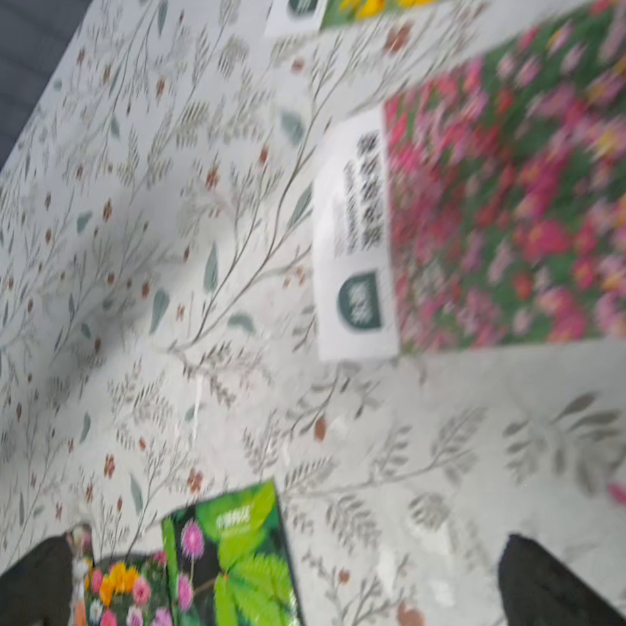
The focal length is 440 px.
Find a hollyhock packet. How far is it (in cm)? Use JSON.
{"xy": [560, 195], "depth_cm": 16.2}
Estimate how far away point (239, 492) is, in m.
0.247
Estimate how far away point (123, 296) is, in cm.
36.1
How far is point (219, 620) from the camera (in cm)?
24.3
